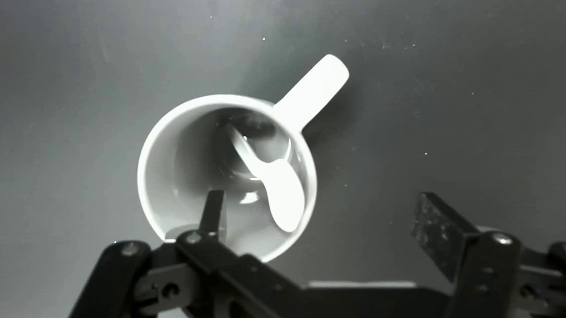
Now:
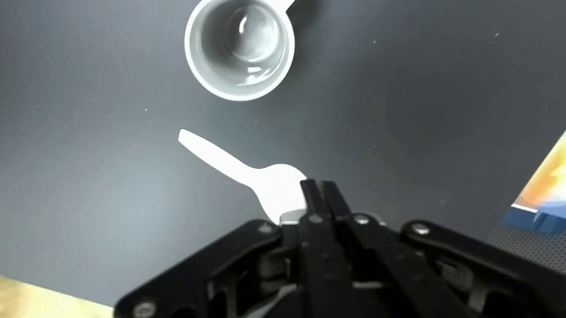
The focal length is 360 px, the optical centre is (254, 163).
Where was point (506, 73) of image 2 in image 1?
out of view
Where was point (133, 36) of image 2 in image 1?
[102, 149]
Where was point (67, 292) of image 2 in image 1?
out of view
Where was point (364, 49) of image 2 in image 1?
[414, 162]
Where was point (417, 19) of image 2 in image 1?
[487, 123]
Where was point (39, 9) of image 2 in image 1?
out of view
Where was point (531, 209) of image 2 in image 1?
out of view
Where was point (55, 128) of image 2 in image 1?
[1, 263]
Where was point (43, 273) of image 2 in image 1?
out of view
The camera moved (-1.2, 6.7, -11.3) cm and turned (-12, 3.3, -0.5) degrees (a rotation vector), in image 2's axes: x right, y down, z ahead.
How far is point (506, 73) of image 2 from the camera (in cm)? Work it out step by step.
Same point in image 1: out of view, so can't triangulate
Depth by eye ≈ 39.7 cm
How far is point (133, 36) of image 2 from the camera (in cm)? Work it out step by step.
Same point in image 1: (102, 149)
Lens distortion: small
Without the rotation = (102, 149) rotated by (12, -3.3, 0.5) degrees = (72, 69)
Shift in x = 72 − 133 = -61 px
Pixels from centre = 72 − 254 = -182 px
Depth = (focal length × move right − pixels from centre × move ahead) ÷ shift = (360 × (-1.2) − (-182) × (-11.3)) ÷ (-61) = (-432 − 2056.6) ÷ (-61) = -2488.6 ÷ (-61) = 40.8 cm
